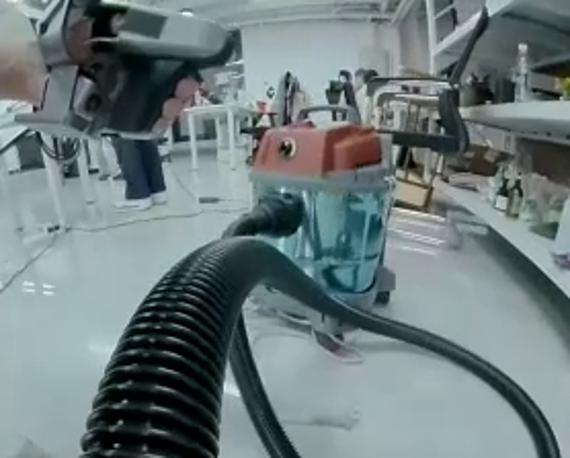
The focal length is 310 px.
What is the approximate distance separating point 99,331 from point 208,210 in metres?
1.270

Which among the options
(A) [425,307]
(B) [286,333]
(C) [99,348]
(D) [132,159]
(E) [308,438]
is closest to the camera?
(E) [308,438]

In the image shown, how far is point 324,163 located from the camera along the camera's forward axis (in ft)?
2.068

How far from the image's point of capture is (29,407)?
34.9 centimetres

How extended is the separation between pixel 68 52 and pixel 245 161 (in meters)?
4.733

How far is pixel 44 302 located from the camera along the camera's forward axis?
0.701 meters

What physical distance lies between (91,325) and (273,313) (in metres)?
0.458

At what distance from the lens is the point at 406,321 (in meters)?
0.848

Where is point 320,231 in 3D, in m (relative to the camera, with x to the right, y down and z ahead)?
(0.071, 0.003, 0.671)

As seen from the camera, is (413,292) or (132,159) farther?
(132,159)

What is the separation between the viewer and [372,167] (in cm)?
67.9

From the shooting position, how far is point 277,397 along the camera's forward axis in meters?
0.516

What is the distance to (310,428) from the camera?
461mm

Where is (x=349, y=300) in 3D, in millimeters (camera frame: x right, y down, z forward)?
(149, 154, 732)

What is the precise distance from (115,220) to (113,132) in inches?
62.23

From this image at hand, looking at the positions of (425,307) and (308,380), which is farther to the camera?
(425,307)

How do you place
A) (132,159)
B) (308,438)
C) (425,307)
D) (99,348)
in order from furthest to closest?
(132,159), (425,307), (99,348), (308,438)

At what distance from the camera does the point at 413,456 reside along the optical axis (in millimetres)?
436

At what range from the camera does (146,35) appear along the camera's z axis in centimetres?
20.3

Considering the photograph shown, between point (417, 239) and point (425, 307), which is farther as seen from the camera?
point (417, 239)

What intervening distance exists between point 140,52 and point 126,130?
0.070m

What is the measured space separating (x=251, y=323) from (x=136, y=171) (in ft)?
5.025

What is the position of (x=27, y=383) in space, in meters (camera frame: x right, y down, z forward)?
(-0.477, 0.284, 0.401)
